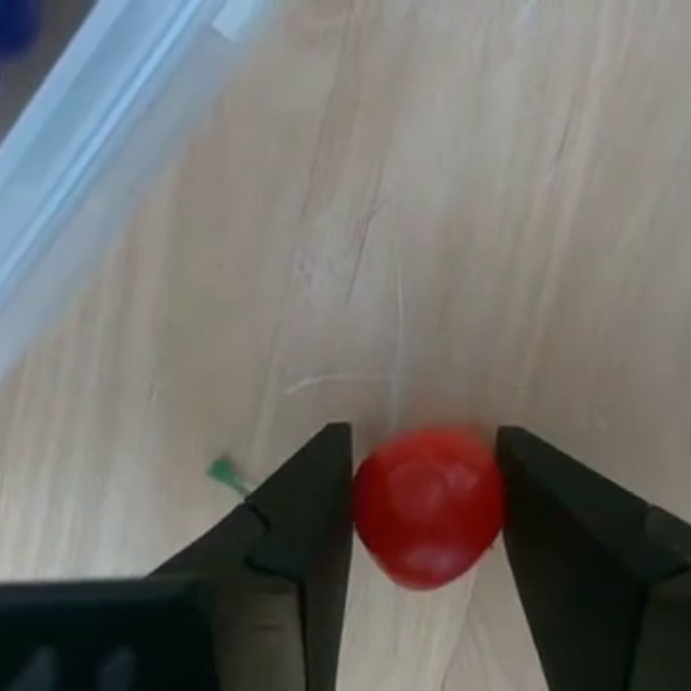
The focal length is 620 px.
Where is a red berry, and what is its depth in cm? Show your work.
Pixel: (430, 486)
Endpoints: (408, 435), (452, 580)
Span in the image = sqrt((452 - 408)^2 + (580 - 435)^2) = 152 px
True span ≈ 2.3 cm
Depth = focal length * true span / span in the image = 620 * 2.3 / 152 = 9.4 cm
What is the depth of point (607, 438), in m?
0.110
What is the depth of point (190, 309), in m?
0.114
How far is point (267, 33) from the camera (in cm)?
10.7
